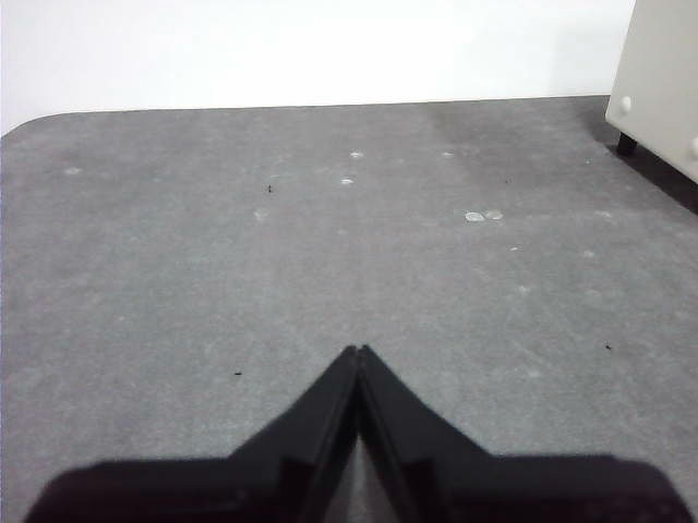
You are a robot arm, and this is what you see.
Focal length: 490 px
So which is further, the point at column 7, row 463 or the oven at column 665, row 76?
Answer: the oven at column 665, row 76
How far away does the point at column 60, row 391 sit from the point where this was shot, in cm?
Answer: 27.7 centimeters
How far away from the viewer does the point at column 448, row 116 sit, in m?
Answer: 0.677 meters
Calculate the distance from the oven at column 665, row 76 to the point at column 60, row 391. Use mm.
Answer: 538 millimeters
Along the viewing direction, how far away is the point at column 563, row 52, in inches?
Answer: 28.1 inches
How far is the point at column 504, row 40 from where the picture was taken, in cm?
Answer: 69.7 centimeters
